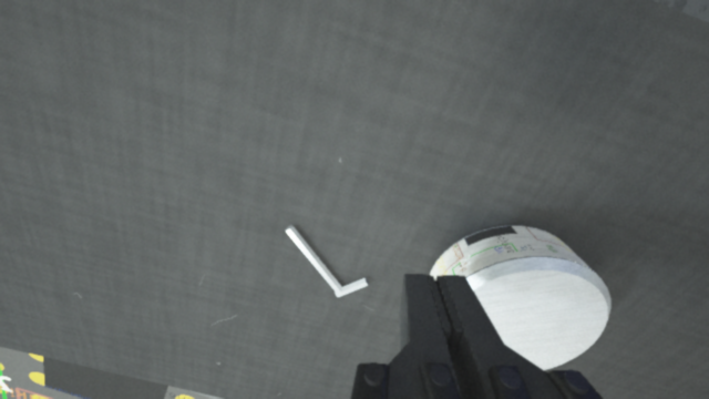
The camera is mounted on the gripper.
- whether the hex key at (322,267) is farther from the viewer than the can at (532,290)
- Yes
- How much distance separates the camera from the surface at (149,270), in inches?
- Approximately 7.3in
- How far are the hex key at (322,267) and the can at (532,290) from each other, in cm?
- Approximately 11.1cm
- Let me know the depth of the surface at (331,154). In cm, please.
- Approximately 14.1cm
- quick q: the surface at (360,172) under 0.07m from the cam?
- No
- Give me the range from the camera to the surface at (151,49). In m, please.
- Approximately 0.124m
